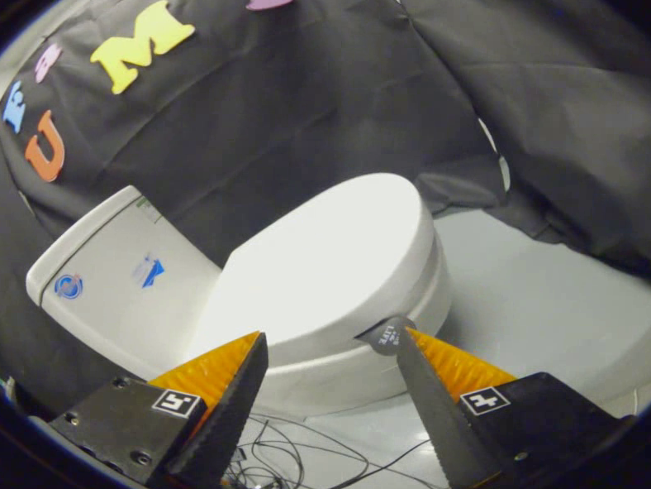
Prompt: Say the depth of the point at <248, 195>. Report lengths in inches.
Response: approximately 40.2 in

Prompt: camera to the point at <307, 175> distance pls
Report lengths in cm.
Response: approximately 101.2 cm

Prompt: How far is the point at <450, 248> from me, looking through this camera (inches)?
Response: approximately 32.6 in

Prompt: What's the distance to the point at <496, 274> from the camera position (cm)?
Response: approximately 63.9 cm

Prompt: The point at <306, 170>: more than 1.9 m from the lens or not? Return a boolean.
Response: false

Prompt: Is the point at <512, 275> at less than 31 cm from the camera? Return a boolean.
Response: false

